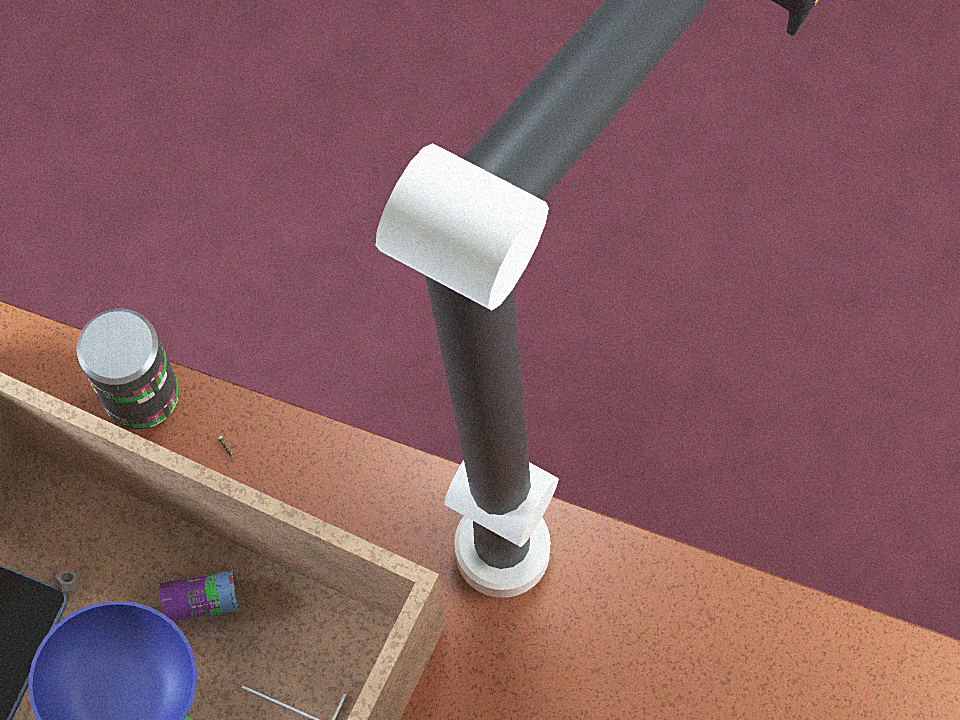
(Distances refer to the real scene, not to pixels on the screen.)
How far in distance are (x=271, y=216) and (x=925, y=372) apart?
83.1cm

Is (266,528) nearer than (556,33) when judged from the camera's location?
Yes

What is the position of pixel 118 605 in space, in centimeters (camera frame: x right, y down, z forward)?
(-27.7, 18.8, 160.9)

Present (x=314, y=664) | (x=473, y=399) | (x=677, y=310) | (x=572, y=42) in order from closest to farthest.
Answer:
(x=572, y=42) → (x=473, y=399) → (x=314, y=664) → (x=677, y=310)

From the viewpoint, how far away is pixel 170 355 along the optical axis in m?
2.58

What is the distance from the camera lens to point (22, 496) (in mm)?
1777

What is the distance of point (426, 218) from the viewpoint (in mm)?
1025

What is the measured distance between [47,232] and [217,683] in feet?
3.49

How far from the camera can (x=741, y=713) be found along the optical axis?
1.71 meters

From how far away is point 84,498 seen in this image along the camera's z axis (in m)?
1.77

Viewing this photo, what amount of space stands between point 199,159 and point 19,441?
3.165 ft

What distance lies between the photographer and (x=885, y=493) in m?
2.50

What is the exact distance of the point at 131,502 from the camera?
177.4 centimetres

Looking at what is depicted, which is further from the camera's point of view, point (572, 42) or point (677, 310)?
point (677, 310)

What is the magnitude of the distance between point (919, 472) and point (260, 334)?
816 millimetres

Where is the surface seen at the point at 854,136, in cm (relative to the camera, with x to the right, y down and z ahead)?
(47.5, -28.4, 266.8)

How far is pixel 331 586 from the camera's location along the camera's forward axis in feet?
5.70
